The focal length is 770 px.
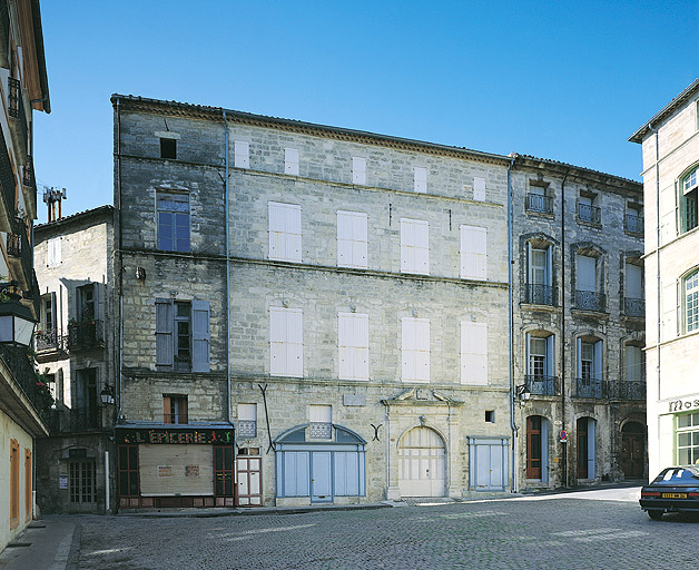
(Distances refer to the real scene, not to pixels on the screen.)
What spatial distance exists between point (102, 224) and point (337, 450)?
10.8m

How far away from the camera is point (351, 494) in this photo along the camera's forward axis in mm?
25344

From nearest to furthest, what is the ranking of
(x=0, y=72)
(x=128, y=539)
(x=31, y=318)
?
(x=31, y=318) → (x=0, y=72) → (x=128, y=539)

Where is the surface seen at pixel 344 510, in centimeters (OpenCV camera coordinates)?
(-15, 680, 2312)

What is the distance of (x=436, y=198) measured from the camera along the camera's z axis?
28.1 meters

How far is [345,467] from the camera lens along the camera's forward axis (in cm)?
2539

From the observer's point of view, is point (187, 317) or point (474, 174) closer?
point (187, 317)

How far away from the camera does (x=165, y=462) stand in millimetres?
23438

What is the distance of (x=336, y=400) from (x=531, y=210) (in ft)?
35.7

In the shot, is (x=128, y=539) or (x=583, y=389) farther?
(x=583, y=389)

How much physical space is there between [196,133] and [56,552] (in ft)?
49.3

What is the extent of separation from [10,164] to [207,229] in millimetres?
12017

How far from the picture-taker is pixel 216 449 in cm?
2389

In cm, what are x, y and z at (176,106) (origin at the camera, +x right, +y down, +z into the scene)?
(-559, -577, 2473)

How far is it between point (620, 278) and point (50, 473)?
74.6 feet

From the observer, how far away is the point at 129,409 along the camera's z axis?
2342 cm

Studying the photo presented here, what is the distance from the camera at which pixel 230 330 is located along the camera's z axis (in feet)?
80.9

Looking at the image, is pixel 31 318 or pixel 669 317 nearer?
pixel 31 318

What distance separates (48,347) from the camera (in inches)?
1054

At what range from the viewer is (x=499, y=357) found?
93.1 feet

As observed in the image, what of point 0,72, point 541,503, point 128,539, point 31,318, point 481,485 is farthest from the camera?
point 481,485

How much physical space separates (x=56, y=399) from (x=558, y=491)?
18073 millimetres

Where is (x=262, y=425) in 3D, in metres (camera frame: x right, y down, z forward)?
(-2.81, 4.52, 24.61)
